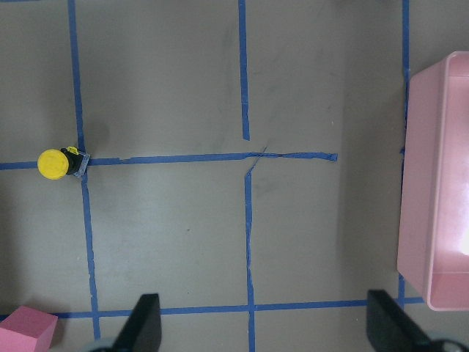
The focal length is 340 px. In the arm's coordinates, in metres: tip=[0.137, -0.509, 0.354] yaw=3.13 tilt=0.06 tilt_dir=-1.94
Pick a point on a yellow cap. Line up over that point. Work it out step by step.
Yellow cap: pixel (53, 161)
Where the gripper would land: (241, 205)
Offset right in the picture ≈ -0.237 m
Offset up in the picture ≈ 0.071 m
Picture right, in the arm's axes = (cos(yaw), sin(yaw)) = (cos(3.13), sin(3.13)) = (-1.000, 0.012)
Picture up, in the arm's axes = (-sin(yaw), cos(yaw)) = (-0.012, -1.000)
Move = offset right · picture right + offset up · picture up = -0.237 · (-1.000, 0.012) + 0.071 · (-0.012, -1.000) = (0.236, -0.074) m
Target = tip + move = (0.137, -0.509) + (0.236, -0.074) = (0.373, -0.583) m
Distance to move = √(0.236² + (-0.074)²) = 0.247 m
Lined up before the move (within 0.02 m)? 0.247 ≥ 0.02, so no
